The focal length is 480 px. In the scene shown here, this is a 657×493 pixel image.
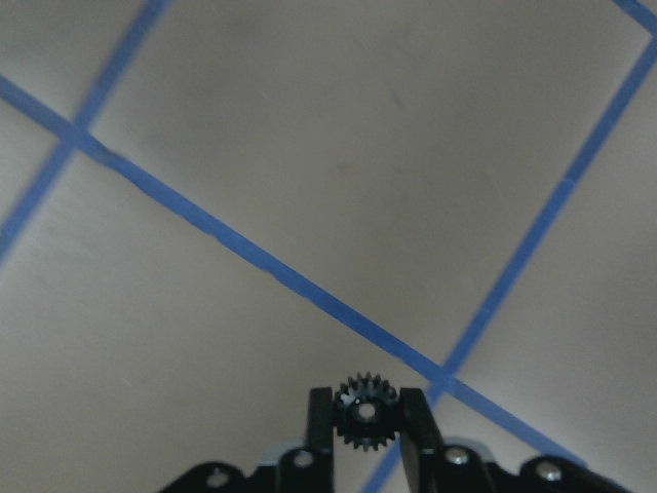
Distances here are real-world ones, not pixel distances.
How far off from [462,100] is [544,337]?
0.482 ft

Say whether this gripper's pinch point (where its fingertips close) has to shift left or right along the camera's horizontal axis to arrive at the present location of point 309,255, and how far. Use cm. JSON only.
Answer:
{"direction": "left", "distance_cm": 2.4}

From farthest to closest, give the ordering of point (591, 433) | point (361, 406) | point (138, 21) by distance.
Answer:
1. point (591, 433)
2. point (138, 21)
3. point (361, 406)

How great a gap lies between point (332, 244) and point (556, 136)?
14.4 centimetres

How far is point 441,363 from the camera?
0.913 ft

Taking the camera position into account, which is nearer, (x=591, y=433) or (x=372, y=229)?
(x=372, y=229)

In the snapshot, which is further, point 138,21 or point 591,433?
point 591,433

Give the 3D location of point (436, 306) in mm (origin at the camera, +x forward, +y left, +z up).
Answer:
(275, -61, -35)

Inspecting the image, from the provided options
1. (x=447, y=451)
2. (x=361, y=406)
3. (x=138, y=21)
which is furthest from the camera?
(x=138, y=21)

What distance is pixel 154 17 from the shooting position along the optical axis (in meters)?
0.25

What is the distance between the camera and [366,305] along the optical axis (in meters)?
0.27

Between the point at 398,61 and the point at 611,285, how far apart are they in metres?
0.18

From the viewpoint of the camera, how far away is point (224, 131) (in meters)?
0.26

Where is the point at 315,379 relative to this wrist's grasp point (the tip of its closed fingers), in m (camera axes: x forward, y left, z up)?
(0.112, 0.020, -0.018)

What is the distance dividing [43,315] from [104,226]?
0.190 feet

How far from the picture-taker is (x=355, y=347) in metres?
0.27

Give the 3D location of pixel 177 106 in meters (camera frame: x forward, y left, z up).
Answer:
(0.254, 0.082, 0.075)

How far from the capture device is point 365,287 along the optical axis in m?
0.27

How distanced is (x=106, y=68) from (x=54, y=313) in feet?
0.44

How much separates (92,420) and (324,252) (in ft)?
0.52

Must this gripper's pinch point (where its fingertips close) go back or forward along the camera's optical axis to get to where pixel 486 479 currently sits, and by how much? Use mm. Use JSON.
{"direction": "back", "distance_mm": 58}

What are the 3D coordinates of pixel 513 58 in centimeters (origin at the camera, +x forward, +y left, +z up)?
(26.9, -10.3, 10.7)

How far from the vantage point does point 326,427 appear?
0.421 ft

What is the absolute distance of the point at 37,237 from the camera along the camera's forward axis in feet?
0.82

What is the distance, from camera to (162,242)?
0.847ft

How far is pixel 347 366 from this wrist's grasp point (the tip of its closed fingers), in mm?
113

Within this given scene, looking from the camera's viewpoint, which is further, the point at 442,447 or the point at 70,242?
the point at 70,242
